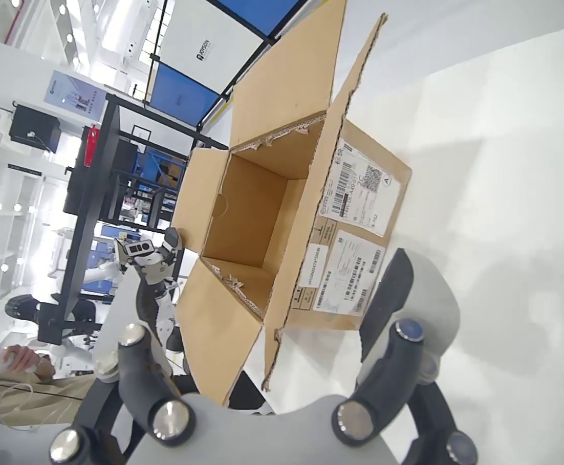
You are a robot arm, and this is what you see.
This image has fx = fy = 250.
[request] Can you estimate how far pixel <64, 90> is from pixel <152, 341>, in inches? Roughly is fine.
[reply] 182in.
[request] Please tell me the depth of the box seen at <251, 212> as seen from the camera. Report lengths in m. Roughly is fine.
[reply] 0.55m.
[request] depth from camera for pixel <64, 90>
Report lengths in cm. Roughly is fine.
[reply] 312cm.
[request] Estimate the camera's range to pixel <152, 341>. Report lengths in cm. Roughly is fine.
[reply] 8cm.
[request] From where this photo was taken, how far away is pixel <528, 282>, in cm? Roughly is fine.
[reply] 21cm.
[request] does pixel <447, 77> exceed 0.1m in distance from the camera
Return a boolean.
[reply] True
